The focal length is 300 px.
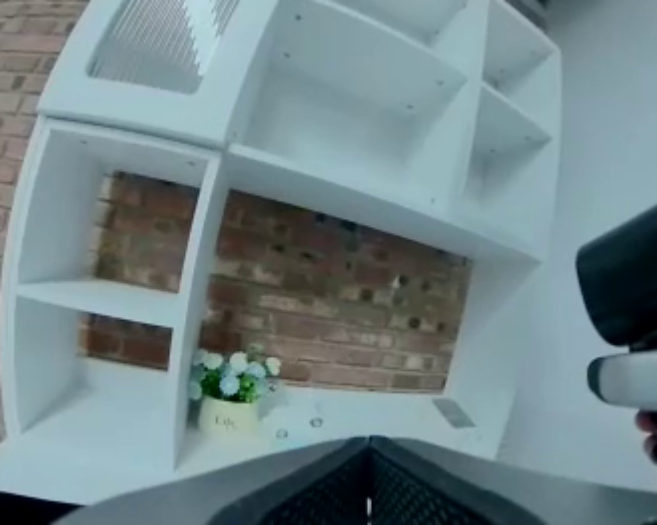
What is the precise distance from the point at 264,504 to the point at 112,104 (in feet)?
1.621

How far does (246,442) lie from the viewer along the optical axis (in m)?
0.526

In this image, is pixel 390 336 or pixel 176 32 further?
pixel 390 336

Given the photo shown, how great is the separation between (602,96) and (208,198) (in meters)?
1.313

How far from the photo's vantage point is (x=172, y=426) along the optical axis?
396 mm

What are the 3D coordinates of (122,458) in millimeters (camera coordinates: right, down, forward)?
(-338, 301, 384)

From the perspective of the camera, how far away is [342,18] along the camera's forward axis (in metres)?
0.480

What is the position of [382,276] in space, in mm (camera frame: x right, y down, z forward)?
(147, 38, 818)

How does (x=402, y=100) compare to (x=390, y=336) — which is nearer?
(x=402, y=100)

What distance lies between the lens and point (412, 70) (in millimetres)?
576

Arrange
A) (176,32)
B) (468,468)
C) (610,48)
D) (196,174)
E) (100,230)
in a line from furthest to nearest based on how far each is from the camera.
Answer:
(610,48) > (100,230) > (196,174) > (176,32) > (468,468)

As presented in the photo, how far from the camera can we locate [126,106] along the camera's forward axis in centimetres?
36.2

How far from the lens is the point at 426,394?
0.797 metres

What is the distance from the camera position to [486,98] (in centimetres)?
57.5

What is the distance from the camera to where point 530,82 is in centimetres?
71.6

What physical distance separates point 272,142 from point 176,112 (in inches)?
12.10

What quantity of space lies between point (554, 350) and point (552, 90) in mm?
803

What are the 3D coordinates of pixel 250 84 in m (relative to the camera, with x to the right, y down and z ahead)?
(-0.137, -0.303, 0.482)

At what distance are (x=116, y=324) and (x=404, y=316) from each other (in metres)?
0.744

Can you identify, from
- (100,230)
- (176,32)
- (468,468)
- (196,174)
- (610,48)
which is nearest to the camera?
(468,468)

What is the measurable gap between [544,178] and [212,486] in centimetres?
83.8

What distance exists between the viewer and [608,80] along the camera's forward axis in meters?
0.749

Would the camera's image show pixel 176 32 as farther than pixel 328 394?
No
